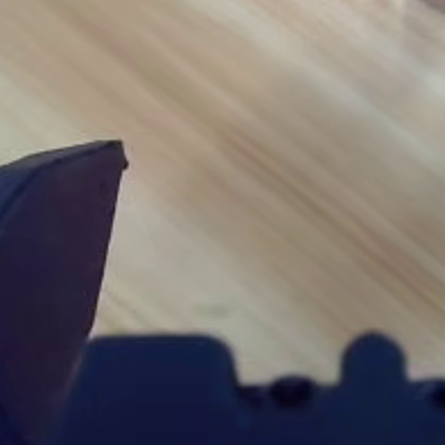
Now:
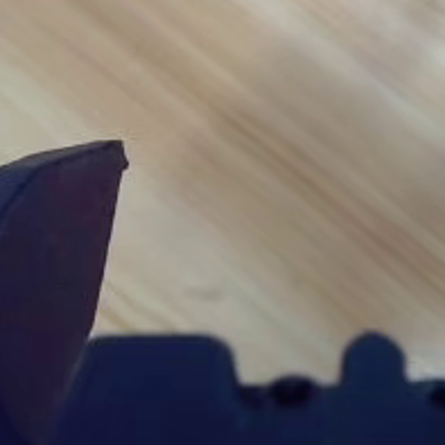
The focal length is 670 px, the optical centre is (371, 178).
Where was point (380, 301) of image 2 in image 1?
[380, 318]
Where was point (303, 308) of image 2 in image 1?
[306, 324]
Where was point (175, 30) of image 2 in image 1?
[185, 62]
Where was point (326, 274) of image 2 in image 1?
[327, 292]
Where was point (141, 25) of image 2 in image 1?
[154, 58]
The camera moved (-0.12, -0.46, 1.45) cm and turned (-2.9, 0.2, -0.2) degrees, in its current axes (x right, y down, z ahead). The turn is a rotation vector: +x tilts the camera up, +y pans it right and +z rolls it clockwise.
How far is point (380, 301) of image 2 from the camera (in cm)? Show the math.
Match in image 1: (380, 318)
Lens distortion: small
Corrected for the turn = (380, 318) rotated by (2.9, -0.2, 0.2) degrees = (377, 283)
Shift in y = 283 - 301 = -18 px
Pixels from centre = 283 - 178 = 105 px
Depth = (focal length · move down - pixels from centre · move ahead) / shift = (670 · (-0.46) - 105 · 1.45) / (-18) = (-308.2 - 152.25) / (-18) = -460.45 / (-18) = 25.6 cm
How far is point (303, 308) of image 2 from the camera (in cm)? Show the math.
Match in image 1: (306, 324)
Lens distortion: small
Corrected for the turn = (306, 324) rotated by (2.9, -0.2, 0.2) degrees = (304, 289)
Shift in y = 289 - 308 = -19 px
Pixels from centre = 289 - 178 = 111 px
Depth = (focal length · move down - pixels from centre · move ahead) / shift = (670 · (-0.46) - 111 · 1.45) / (-19) = (-308.2 - 160.95) / (-19) = -469.15 / (-19) = 24.7 cm
